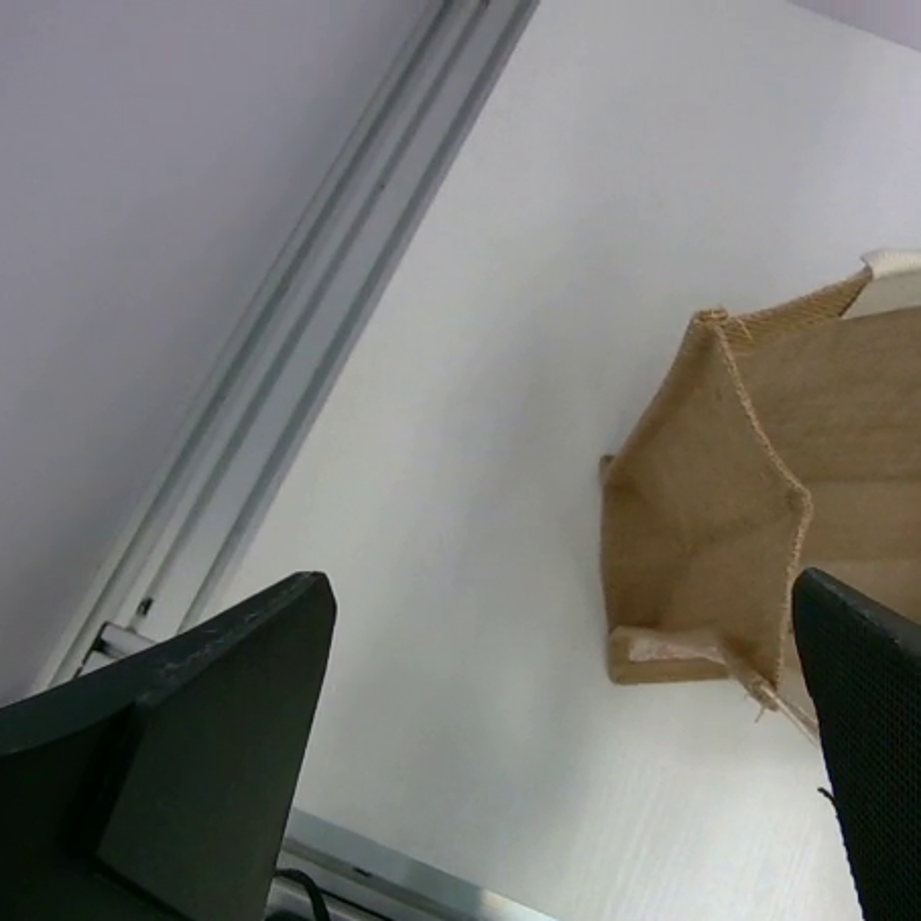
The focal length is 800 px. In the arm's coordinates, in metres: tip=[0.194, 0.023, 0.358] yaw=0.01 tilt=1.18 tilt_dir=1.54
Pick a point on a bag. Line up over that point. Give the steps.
Bag: at (907, 450)
Spot straight below the gripper: (509, 696)
Offset right in the image ≈ 0.244 m
Offset up in the image ≈ 0.149 m
Image right, in the arm's axes = (cos(yaw), sin(yaw)) = (cos(0.01), sin(0.01)) = (1.000, 0.010)
Image up, in the arm's axes = (-sin(yaw), cos(yaw)) = (-0.010, 1.000)
Move = offset right × image right + offset up × image up = 0.244 × (1.000, 0.010) + 0.149 × (-0.010, 1.000) = (0.243, 0.151) m
Target = tip + move = (0.194, 0.023) + (0.243, 0.151) = (0.437, 0.174) m
Distance to move = √(0.243² + 0.151²) = 0.286 m
Lined up before the move (within 0.02 m)? 0.286 ≥ 0.02, so no
